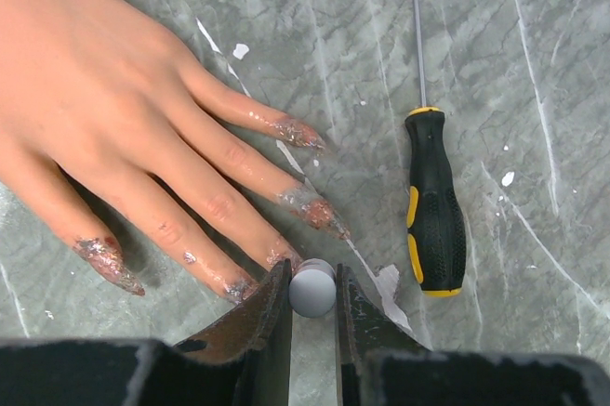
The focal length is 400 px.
Would sliding the small round whitish brush cap at (311, 287) a little leftward in the image bring it nearer to the black-and-yellow screwdriver at (435, 223)?
(a) no
(b) yes

a

Going by the picture, should the black-and-yellow screwdriver at (435, 223) be shifted left or right to make it more off-centre?
(a) right
(b) left

a

